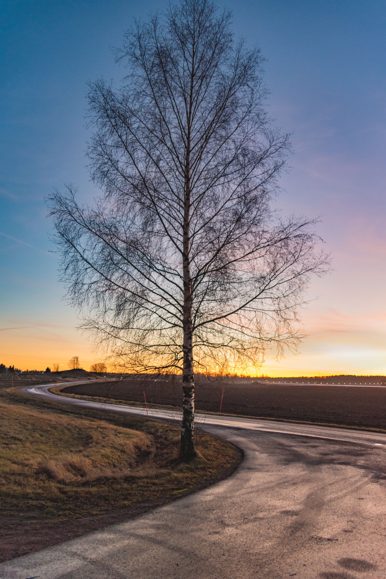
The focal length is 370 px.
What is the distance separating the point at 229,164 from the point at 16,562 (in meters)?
9.47

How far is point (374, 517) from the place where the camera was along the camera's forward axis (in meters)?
5.61

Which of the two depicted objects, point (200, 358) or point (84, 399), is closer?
point (200, 358)

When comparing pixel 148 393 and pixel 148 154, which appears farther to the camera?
pixel 148 393

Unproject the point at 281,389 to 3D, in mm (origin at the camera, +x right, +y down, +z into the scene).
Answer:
(14053, 15812, 58531)

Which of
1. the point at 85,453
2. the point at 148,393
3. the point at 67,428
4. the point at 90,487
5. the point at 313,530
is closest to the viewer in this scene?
the point at 313,530

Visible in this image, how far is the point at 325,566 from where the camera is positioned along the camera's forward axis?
13.3ft

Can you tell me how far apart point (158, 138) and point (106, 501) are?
29.4ft

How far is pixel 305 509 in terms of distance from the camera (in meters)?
5.96

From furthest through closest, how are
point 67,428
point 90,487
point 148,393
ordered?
point 148,393 > point 67,428 > point 90,487

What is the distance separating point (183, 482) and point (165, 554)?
3.84 m

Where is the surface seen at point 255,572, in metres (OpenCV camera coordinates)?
(0.66, 3.02, 3.95)

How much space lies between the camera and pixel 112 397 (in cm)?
4038

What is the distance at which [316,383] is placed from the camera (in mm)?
78625

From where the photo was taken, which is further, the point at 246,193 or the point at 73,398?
the point at 73,398

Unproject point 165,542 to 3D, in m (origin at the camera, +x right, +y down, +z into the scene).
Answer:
(-0.34, 3.19, 4.66)

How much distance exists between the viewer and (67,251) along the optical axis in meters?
9.57

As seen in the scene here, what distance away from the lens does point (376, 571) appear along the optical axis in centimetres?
396

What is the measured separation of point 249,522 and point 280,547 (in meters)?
0.91

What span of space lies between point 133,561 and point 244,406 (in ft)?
96.4

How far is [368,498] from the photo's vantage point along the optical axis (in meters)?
6.53

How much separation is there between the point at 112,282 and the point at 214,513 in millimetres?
5775

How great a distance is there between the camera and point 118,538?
4.82 metres
